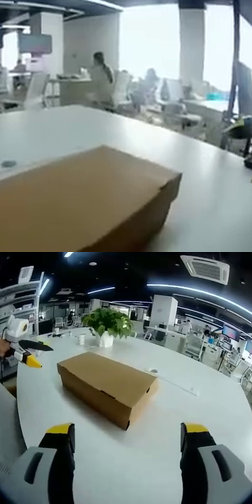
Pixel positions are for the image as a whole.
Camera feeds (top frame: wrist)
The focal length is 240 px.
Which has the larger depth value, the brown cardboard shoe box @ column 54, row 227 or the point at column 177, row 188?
point at column 177, row 188

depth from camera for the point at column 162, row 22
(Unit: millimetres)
5213

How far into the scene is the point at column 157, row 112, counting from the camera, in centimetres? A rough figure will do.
462

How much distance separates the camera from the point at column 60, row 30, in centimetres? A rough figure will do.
629

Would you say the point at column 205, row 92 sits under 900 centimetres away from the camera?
yes

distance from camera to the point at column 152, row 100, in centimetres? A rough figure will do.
470

